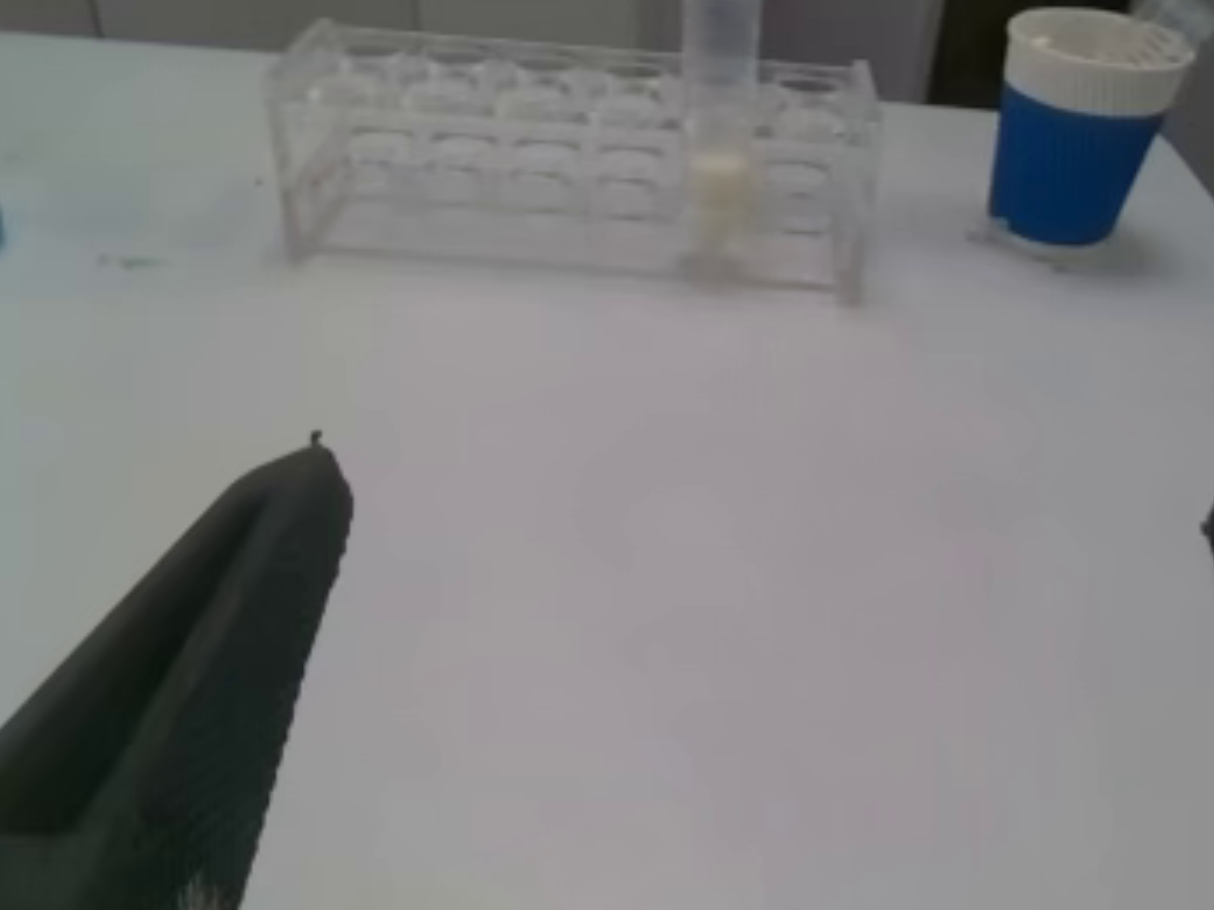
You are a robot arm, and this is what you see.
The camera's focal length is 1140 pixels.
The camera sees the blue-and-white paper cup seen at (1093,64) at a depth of 0.45 metres.
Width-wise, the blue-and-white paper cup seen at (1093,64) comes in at 0.06 metres.
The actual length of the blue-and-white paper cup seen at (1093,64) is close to 0.10 metres.
